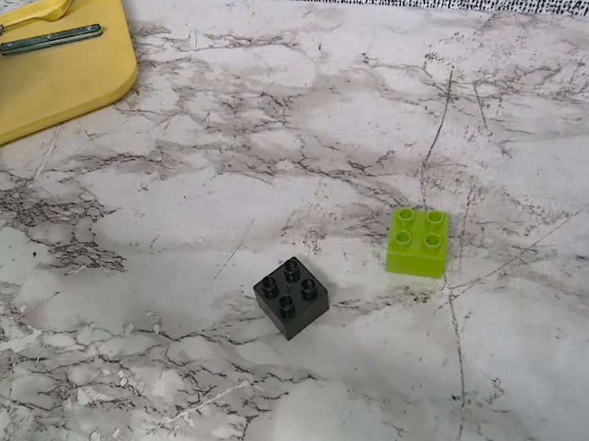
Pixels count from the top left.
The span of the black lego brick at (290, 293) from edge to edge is 35 mm.
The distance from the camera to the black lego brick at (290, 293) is 272 mm.
